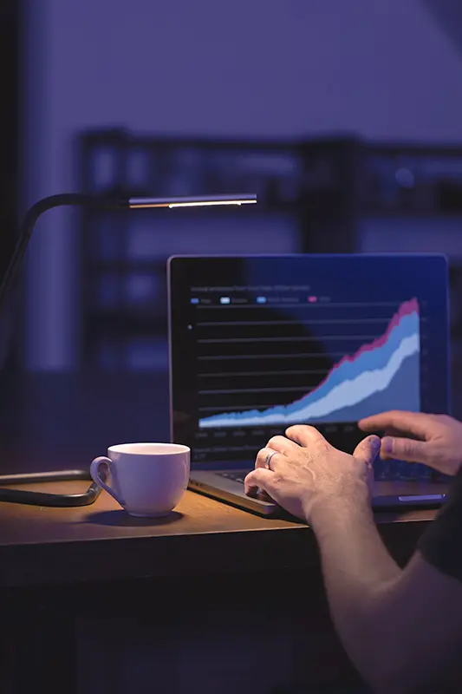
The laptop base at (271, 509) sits 1.44 meters from the camera.
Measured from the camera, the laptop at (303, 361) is 1.71 meters away.
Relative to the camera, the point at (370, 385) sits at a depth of 1.72 meters.
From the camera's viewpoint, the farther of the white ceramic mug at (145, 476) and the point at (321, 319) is the point at (321, 319).
